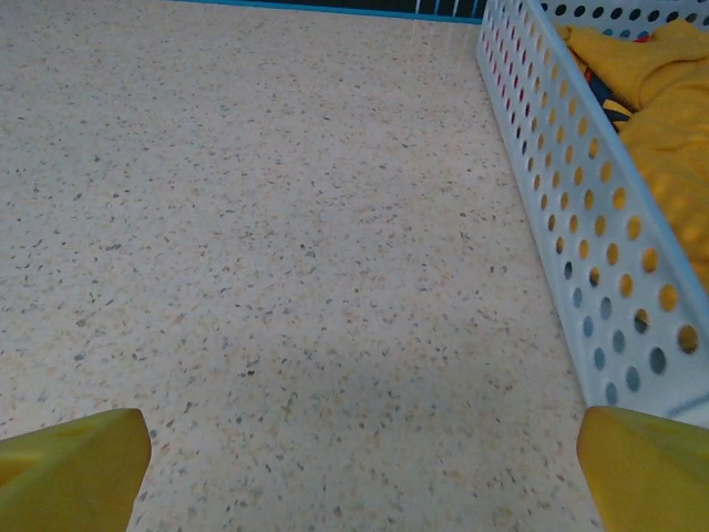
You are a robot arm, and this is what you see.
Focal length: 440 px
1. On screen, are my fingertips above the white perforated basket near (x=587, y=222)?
no
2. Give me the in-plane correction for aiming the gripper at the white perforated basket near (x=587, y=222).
right: 9.3 centimetres, up: 1.2 centimetres
